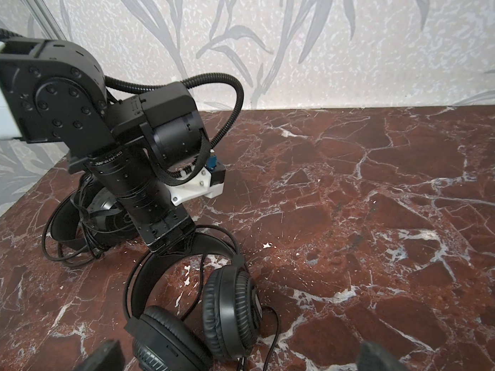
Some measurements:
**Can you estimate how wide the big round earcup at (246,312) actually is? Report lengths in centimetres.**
About 6.2 centimetres.

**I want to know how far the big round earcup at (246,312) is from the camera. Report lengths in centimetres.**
About 24.8 centimetres from the camera.

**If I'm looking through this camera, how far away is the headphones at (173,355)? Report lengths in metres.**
0.245 metres or so.

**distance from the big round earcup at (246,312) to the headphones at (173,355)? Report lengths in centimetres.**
Looks like 8.5 centimetres.

